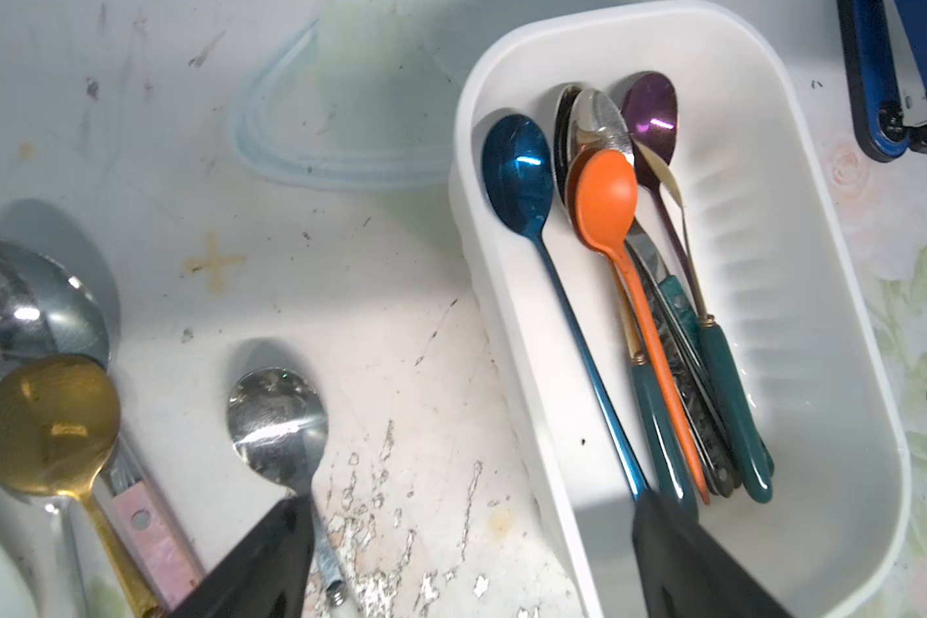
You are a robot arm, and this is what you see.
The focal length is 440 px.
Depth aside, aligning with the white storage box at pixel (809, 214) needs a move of six inches to the right and zero inches up.
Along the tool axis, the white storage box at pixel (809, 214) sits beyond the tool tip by five inches.
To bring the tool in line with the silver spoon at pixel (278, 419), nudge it left.
